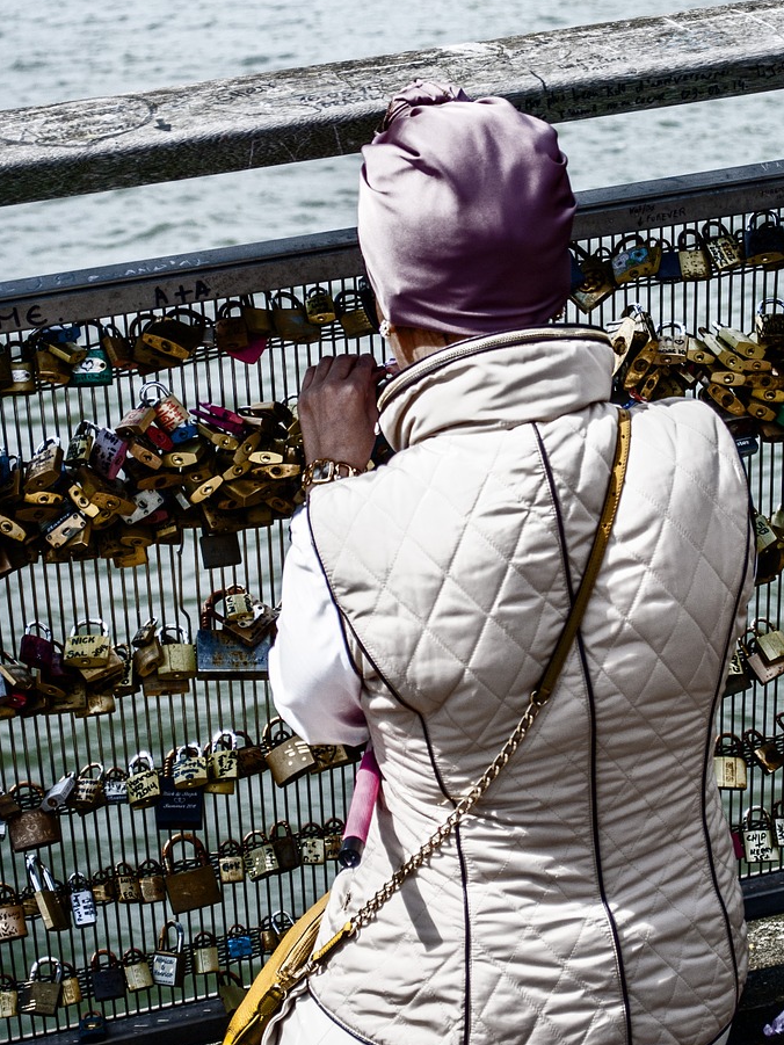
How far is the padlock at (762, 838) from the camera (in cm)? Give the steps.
Edges: (754, 806), (763, 862)
Actual span ≈ 8.2 cm
Span in the image = √((763 - 754)² + (862 - 806)²) = 57 px
Focal length ≈ 1730 px
Distance from the camera = focal length · actual span / span in the image = 1730 · 8.2 / 57 = 248.9 cm
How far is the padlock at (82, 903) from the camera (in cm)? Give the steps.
Edges: (77, 872), (86, 926)
Actual span ≈ 7.2 cm
Span in the image = √((86 - 77)² + (926 - 872)²) = 55 px
Distance from the camera = focal length · actual span / span in the image = 1730 · 7.2 / 55 = 226.5 cm
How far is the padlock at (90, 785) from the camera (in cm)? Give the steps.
Edges: (88, 764), (88, 813)
Actual span ≈ 6.4 cm
Span in the image = 813 - 764 = 49 px
Distance from the camera = focal length · actual span / span in the image = 1730 · 6.4 / 49 = 226.0 cm
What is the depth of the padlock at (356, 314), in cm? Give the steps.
Edges: (355, 289), (355, 339)
Actual span ≈ 5.8 cm
Span in the image = 339 - 289 = 50 px
Distance from the camera = focal length · actual span / span in the image = 1730 · 5.8 / 50 = 200.7 cm
